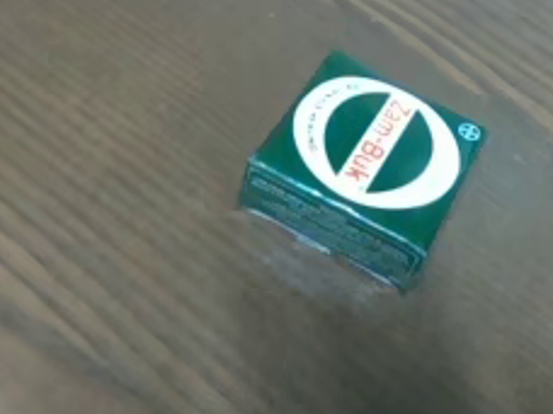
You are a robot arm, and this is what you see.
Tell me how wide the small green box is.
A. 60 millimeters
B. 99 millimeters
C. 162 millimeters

A.

